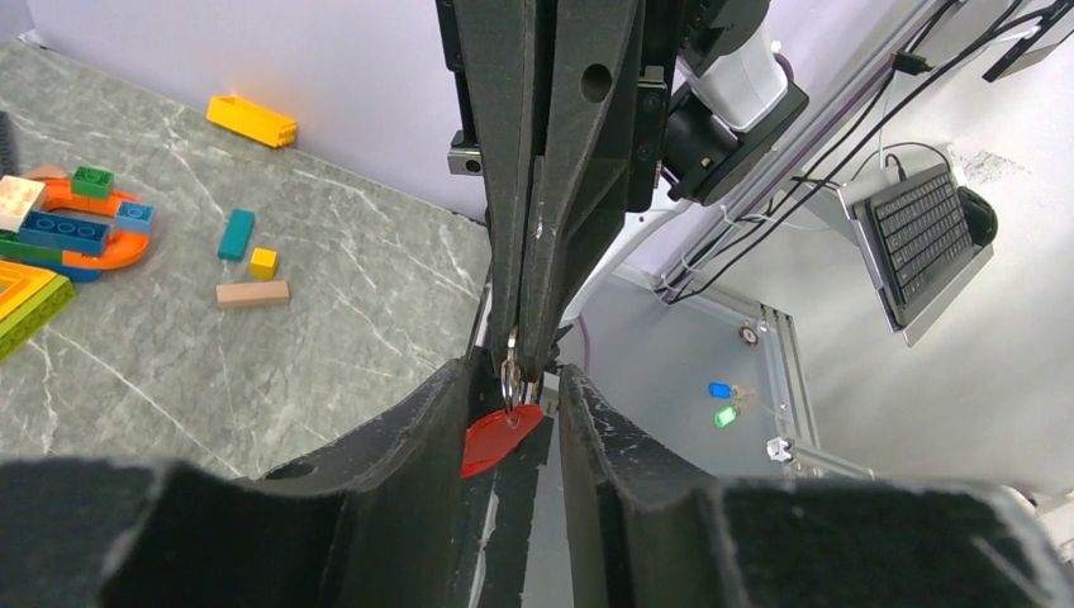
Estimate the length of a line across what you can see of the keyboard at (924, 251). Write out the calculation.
Physical span ≈ 14.3 cm
Opposite edges: (903, 181), (937, 294)
Span in pixels = sqrt((937 - 903)^2 + (294 - 181)^2) = 118 px
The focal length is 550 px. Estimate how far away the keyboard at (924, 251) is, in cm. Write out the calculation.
Distance = focal length * physical span / span in pixels = 550 * 14.3 / 118 = 66.7 cm
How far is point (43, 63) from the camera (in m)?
0.722
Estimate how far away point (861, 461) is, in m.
1.723
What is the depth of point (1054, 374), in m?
1.304
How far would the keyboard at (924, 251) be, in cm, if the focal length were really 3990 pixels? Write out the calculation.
Distance = focal length * physical span / span in pixels = 3990 * 14.3 / 118 = 483.5 cm
